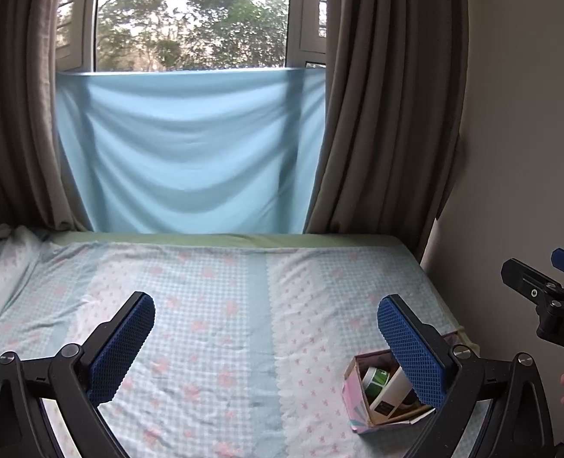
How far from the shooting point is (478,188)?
78.9 centimetres

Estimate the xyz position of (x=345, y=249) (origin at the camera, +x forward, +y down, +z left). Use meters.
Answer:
(0.983, 0.076, -0.239)

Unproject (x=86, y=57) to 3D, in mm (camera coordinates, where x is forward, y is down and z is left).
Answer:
(729, -737, 831)

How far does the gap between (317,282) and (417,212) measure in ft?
1.860

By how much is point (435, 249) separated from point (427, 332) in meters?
1.173

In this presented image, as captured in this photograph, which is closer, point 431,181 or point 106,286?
point 106,286

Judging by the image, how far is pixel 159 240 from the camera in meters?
0.930

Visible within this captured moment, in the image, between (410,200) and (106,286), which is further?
(410,200)

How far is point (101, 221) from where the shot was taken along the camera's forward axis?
1148 mm

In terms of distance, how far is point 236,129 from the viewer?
102.3 centimetres

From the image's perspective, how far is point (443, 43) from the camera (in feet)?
2.224

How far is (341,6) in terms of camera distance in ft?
2.136

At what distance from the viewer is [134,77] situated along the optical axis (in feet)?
2.737

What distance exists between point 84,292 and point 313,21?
129.6 centimetres

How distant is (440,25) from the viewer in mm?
645

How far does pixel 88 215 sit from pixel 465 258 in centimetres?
176.1

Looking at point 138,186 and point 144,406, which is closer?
point 144,406

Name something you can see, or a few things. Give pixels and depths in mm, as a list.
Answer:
- bed (224, 301): 746 mm
- box (358, 391): 466 mm
- blue cloth (190, 150): 1039 mm
